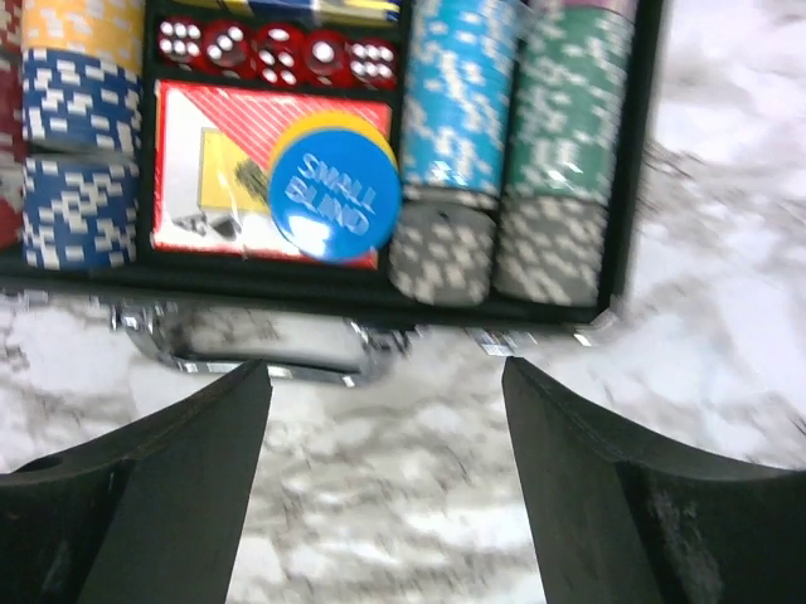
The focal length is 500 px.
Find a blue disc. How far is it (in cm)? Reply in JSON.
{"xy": [334, 188], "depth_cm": 18.7}
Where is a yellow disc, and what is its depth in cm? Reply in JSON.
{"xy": [323, 120], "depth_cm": 19.0}
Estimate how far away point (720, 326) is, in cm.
24.1
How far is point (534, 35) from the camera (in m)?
0.185
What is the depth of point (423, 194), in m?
0.186
